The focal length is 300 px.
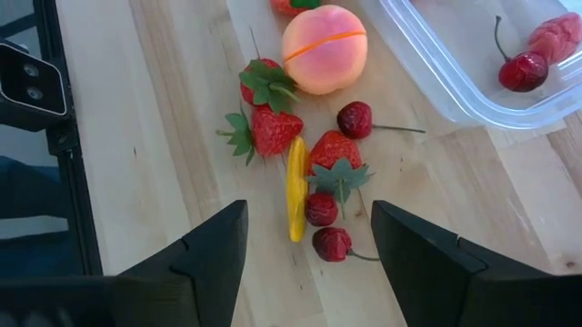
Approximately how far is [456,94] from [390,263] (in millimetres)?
147

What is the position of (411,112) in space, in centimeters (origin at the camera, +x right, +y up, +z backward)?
(8.0, 3.3, -19.4)

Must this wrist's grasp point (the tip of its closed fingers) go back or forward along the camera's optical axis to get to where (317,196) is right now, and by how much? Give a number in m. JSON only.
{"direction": "forward", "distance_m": 0.069}

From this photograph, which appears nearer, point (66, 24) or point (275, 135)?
point (275, 135)

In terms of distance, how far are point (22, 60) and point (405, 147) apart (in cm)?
26.3

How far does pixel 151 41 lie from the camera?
0.757 feet

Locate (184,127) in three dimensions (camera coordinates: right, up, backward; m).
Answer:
(-0.077, 0.025, -0.215)

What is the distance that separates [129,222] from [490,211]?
0.237 metres

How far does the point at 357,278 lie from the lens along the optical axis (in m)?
0.183

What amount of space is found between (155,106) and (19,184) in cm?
12.3

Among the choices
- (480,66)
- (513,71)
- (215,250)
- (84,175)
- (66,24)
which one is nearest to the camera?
(215,250)

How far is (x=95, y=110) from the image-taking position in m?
0.228

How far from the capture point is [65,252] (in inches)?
8.32

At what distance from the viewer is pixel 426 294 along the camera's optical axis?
74 mm

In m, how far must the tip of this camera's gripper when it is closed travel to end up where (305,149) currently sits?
0.085

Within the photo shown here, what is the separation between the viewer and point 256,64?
17.7 centimetres

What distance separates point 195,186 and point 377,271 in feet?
0.434

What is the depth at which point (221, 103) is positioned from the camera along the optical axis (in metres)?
0.214

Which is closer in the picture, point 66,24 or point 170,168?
point 170,168

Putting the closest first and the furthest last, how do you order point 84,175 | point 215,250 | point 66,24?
point 215,250 < point 84,175 < point 66,24

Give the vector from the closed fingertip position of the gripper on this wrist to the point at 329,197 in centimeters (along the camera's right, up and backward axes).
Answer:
(1.3, -0.3, -7.1)

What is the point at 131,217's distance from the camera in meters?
0.209

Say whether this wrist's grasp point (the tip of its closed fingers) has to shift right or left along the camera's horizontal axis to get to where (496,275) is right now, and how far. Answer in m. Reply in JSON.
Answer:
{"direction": "right", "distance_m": 0.029}

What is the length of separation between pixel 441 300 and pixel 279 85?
14.6 centimetres

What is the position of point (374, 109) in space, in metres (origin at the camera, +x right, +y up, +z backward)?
(0.056, 0.036, -0.198)

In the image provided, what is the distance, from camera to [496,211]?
0.177 metres

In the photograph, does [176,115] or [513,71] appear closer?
[513,71]
